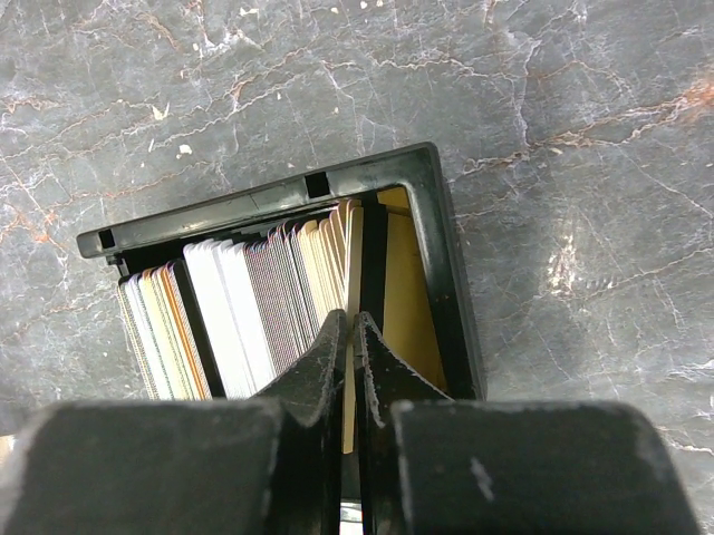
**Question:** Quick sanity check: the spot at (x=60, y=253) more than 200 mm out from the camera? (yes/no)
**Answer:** yes

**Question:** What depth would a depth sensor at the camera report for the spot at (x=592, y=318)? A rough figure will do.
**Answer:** 183 mm

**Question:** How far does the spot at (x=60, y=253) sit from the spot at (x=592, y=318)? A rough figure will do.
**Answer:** 314 mm

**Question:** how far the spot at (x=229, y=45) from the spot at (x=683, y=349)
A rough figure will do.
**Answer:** 244 mm

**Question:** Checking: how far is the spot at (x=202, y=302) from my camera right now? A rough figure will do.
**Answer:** 176 mm

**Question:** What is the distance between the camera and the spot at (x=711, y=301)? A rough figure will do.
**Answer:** 168 mm

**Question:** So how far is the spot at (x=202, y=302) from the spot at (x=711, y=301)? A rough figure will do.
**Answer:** 200 mm

